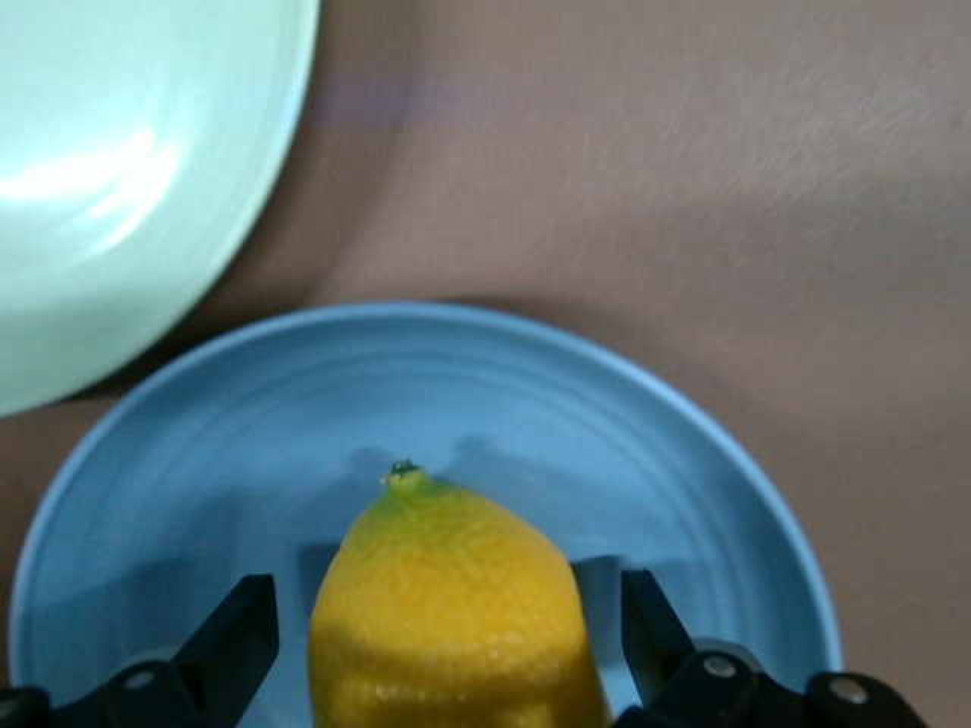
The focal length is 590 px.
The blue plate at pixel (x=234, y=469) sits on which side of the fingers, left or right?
Left
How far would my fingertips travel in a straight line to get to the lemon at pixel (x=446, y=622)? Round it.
Roughly 6 centimeters
